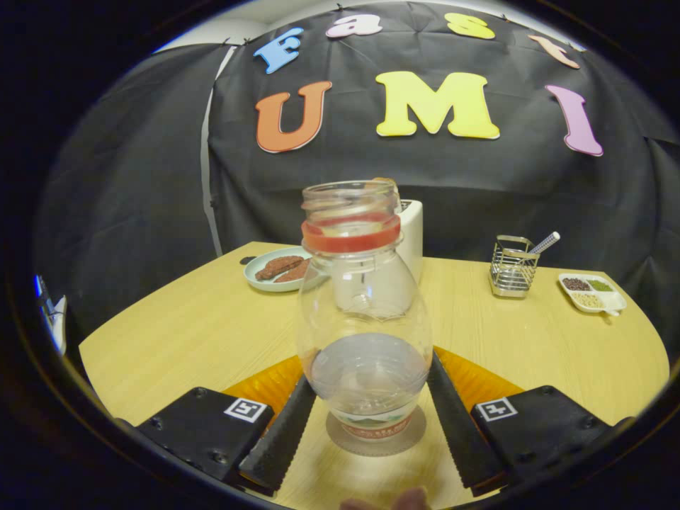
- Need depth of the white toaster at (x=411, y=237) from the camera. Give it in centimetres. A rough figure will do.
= 31
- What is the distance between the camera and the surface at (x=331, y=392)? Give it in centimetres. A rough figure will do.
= 9
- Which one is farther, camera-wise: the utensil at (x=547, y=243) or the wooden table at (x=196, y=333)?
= wooden table
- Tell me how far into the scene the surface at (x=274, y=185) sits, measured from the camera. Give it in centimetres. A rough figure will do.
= 77
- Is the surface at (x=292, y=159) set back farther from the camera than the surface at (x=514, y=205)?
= yes
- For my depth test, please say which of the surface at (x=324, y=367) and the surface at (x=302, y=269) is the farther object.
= surface at (x=302, y=269)
